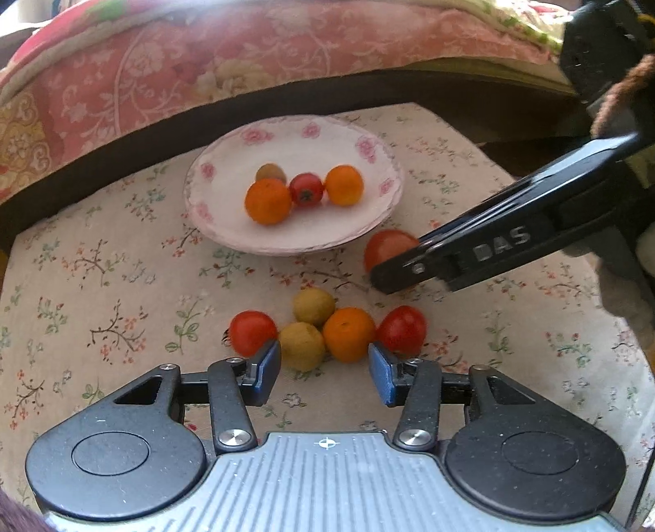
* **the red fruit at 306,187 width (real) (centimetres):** 2.6
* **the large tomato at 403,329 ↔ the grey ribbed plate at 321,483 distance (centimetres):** 12.9
